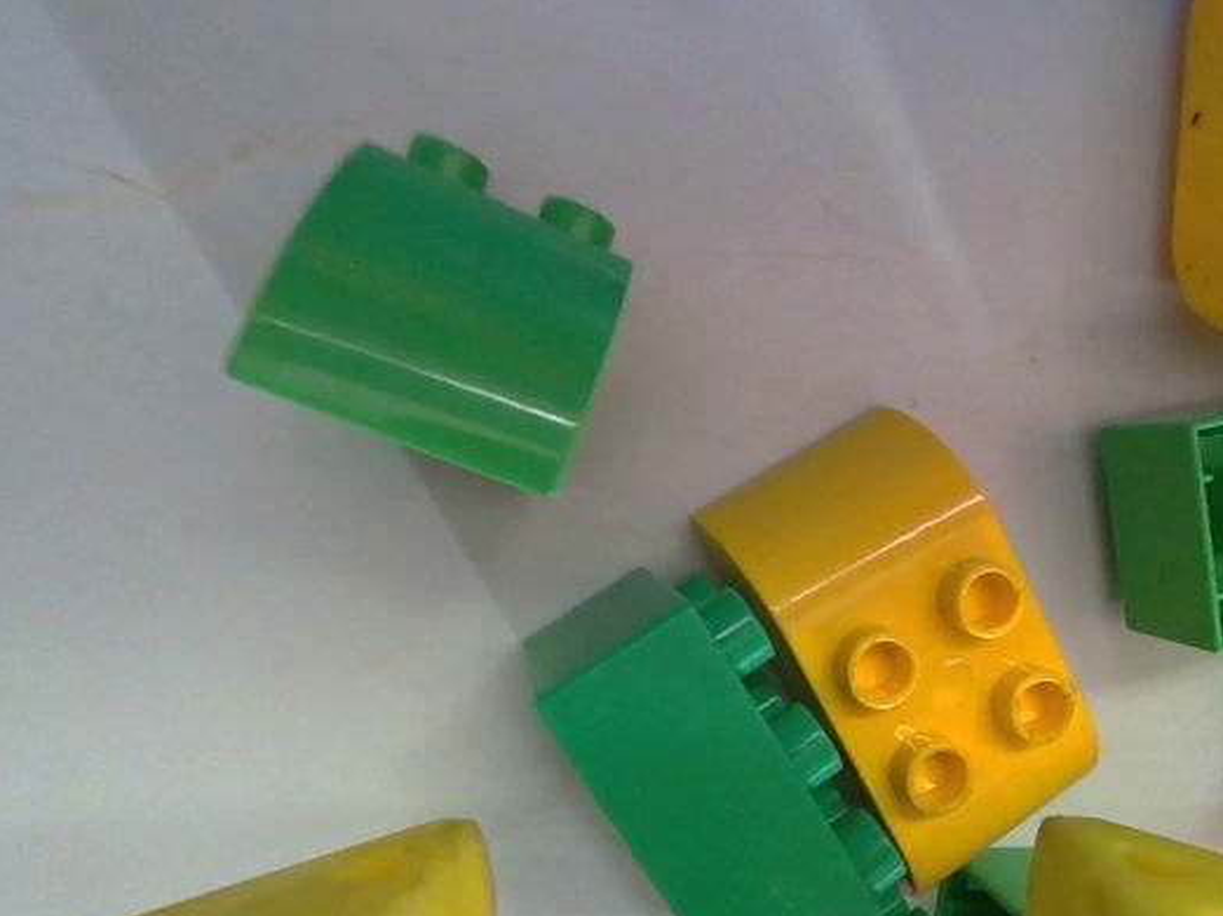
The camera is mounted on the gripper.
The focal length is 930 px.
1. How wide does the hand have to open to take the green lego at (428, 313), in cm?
3.1
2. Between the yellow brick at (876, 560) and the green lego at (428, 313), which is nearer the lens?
green lego
